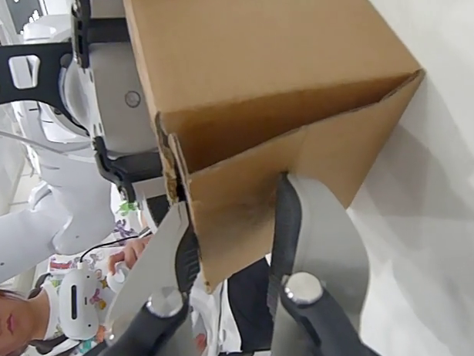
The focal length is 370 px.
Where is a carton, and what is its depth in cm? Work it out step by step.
Pixel: (263, 67)
Endpoints: (155, 130), (418, 64)
Size in pixels = √((418 - 155)² + (130 - 64)²) = 271 px
Actual size ≈ 7.9 cm
Depth = focal length · actual size / size in pixels = 370 · 7.9 / 271 = 10.8 cm
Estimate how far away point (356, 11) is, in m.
0.12
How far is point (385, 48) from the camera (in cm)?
11.1
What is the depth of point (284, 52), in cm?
10.8
